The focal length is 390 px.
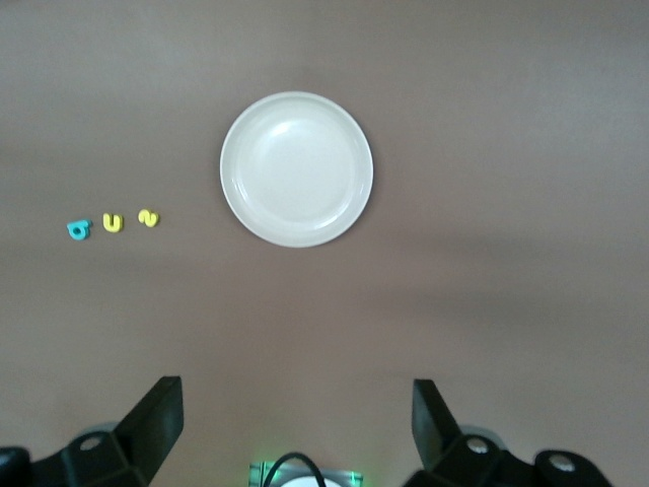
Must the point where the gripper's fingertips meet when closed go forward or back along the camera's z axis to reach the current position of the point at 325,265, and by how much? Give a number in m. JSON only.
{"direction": "forward", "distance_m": 0.406}

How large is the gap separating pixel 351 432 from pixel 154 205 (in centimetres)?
47.4

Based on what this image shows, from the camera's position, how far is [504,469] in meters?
0.099

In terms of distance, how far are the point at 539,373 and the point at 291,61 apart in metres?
0.586

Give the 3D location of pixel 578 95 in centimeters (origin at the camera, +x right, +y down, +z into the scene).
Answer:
(32.1, -19.1, 49.7)

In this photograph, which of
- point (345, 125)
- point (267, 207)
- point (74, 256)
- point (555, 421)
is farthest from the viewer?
point (555, 421)

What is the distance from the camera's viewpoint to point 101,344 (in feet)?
2.024

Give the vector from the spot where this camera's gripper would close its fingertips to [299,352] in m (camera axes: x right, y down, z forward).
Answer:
(-0.032, 0.107, 0.447)

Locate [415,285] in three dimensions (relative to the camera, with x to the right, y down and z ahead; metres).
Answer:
(0.129, 0.059, 0.574)

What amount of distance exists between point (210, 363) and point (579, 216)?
58.7 cm

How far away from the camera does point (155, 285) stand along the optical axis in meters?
0.587

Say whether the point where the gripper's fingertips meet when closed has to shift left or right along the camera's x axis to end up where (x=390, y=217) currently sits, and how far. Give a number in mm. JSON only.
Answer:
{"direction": "right", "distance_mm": 100}

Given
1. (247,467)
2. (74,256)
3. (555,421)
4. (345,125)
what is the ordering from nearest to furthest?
1. (345,125)
2. (74,256)
3. (555,421)
4. (247,467)

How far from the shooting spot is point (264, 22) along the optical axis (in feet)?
1.590

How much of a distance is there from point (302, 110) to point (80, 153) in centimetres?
31.4

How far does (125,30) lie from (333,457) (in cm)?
70.5

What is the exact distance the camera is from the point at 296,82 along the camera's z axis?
0.503 meters

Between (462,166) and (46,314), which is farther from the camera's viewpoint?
(46,314)

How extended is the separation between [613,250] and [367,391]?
41.6 cm

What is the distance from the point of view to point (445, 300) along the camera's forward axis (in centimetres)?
57.9

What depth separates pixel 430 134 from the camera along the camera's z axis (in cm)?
51.6

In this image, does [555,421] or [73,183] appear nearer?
[73,183]

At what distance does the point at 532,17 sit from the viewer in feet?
1.558

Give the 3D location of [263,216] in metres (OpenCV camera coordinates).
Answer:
(-0.089, -0.040, 0.544)

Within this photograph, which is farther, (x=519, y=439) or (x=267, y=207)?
(x=519, y=439)

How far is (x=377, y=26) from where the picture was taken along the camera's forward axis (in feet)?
1.583

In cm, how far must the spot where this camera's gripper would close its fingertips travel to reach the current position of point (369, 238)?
40.5
